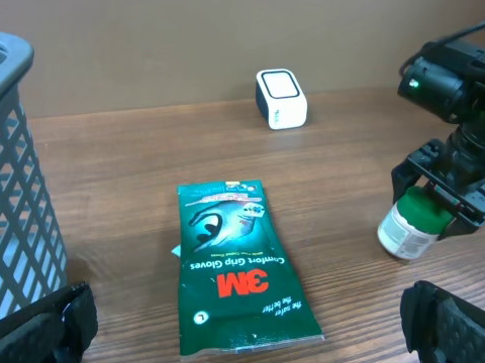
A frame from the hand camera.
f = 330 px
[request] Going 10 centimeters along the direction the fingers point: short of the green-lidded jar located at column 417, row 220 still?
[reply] yes
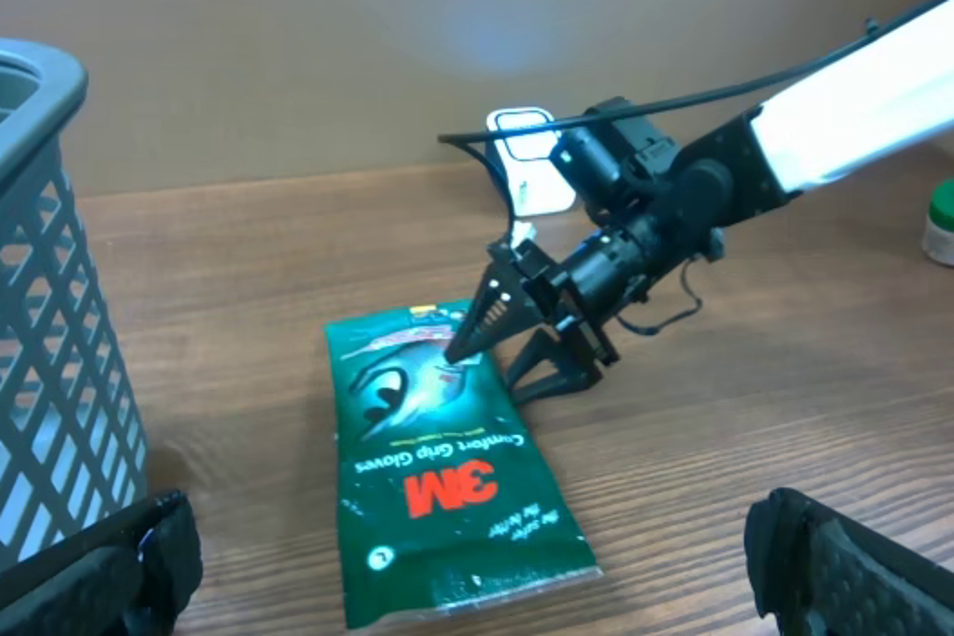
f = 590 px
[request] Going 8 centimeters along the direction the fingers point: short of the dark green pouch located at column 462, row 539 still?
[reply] yes
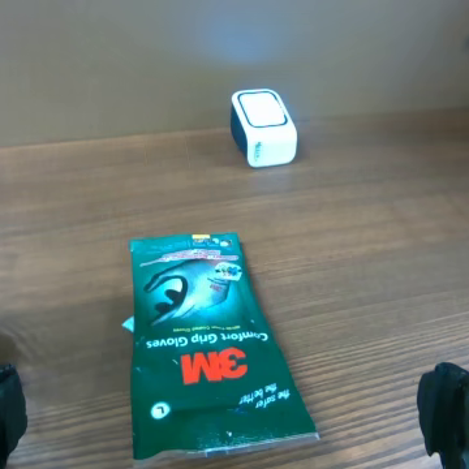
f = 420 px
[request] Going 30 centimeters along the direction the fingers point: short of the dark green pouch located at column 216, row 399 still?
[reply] no
